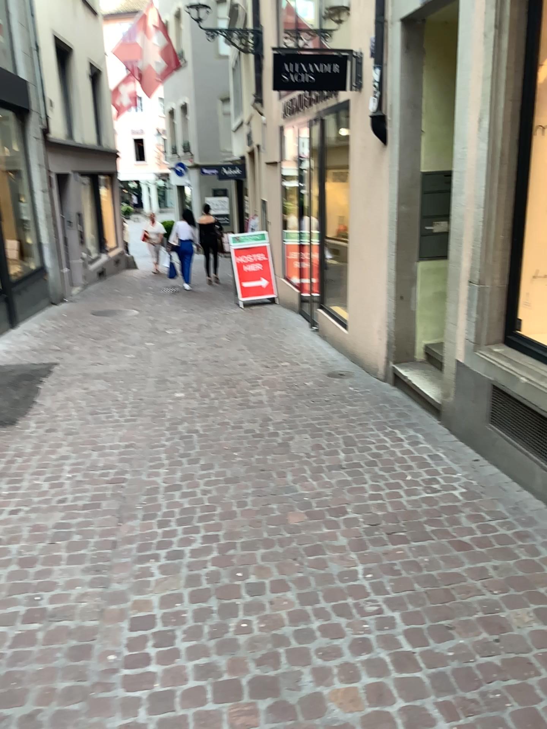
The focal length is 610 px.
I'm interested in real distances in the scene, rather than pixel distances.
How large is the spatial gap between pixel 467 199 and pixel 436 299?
3.90 ft

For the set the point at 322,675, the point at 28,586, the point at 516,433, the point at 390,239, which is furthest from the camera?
the point at 390,239

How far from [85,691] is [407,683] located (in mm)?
1052

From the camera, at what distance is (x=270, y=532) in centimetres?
292

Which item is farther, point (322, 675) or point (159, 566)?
point (159, 566)

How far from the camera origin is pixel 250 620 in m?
2.29

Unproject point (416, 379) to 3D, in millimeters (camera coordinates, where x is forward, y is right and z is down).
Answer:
(4781, 1134, 176)

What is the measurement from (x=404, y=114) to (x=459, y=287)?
5.37 feet

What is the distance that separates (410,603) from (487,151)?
240 cm

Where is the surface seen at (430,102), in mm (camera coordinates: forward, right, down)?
(4762, 1242, -1998)

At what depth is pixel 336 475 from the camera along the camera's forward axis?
351 cm

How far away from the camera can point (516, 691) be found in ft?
6.16

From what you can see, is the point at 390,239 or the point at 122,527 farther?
the point at 390,239

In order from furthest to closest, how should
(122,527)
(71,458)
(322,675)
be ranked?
(71,458) > (122,527) > (322,675)

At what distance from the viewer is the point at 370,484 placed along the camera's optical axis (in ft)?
11.1

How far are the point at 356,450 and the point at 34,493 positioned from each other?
1.94 m

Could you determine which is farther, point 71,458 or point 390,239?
point 390,239

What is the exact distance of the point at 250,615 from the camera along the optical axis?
7.61 feet

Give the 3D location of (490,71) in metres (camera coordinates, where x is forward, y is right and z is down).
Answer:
(3.27, 1.17, -1.54)

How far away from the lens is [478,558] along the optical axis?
2600mm

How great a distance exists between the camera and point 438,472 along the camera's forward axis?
11.3 ft

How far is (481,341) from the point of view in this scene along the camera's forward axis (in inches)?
141

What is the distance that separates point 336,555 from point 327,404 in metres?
2.10
